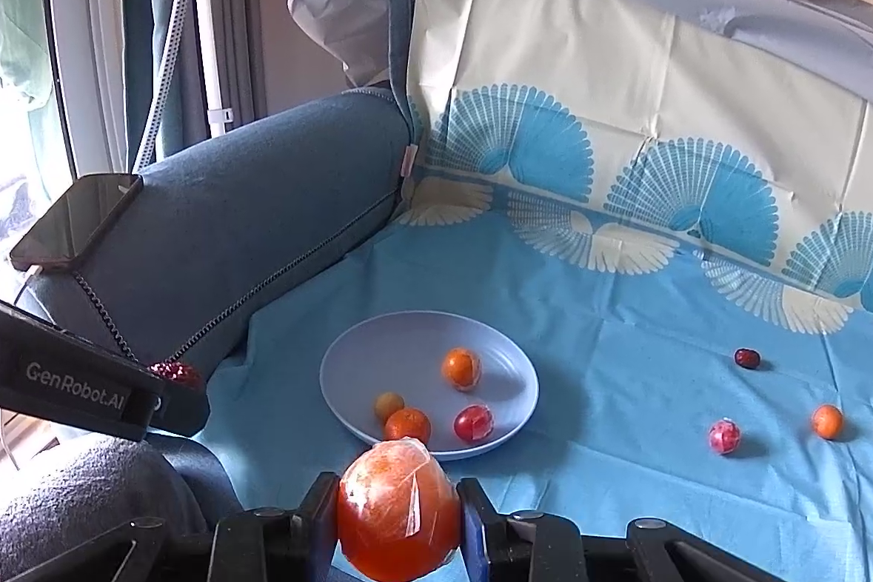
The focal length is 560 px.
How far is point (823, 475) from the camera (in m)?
0.420
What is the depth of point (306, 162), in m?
0.646
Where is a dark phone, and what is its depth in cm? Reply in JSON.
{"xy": [94, 202], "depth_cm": 44.8}
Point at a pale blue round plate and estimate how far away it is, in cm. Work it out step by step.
Pixel: (390, 352)
Edge pixels: (323, 358), (535, 407)
Span in pixels = sqrt((535 - 323)**2 + (407 - 358)**2) = 218 px
Real span ~ 19.7 cm
Distance from the camera = focal length * real span / span in pixels = 560 * 19.7 / 218 = 50.6 cm
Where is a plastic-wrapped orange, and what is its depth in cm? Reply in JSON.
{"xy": [398, 512], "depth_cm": 12.3}
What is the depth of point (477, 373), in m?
0.505
